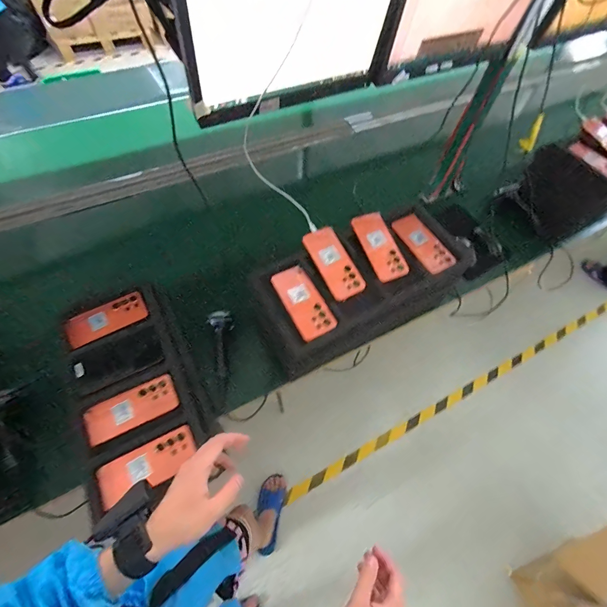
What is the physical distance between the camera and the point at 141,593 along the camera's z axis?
1.459ft

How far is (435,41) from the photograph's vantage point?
0.649 m

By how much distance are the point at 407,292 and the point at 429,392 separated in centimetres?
97.8

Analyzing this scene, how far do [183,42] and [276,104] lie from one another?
20.7 centimetres

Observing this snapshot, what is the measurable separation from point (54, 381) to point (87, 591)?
0.499 meters

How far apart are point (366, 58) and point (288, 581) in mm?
1637

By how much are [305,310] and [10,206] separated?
1.093 meters

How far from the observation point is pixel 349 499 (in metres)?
1.380

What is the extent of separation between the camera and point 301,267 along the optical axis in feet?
2.470

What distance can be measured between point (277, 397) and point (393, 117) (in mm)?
1395

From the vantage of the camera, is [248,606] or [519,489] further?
[519,489]

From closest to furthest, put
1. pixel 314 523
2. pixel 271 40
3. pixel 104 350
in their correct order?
1. pixel 271 40
2. pixel 104 350
3. pixel 314 523

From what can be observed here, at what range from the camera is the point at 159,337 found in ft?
2.525

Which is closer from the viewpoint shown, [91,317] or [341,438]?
[91,317]

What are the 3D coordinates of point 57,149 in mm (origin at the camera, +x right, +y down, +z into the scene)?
(-1199, -750, 1575)

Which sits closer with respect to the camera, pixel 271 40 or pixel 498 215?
pixel 271 40

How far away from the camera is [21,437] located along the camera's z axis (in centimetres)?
62.5

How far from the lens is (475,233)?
3.629 ft

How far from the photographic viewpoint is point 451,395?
5.327 ft

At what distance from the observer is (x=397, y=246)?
781mm

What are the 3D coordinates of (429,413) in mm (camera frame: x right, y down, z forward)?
(616, 536, 1578)

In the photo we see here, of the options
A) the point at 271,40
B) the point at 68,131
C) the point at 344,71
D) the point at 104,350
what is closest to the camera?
the point at 271,40

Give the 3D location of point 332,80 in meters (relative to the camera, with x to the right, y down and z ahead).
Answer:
(0.057, -0.438, 0.635)
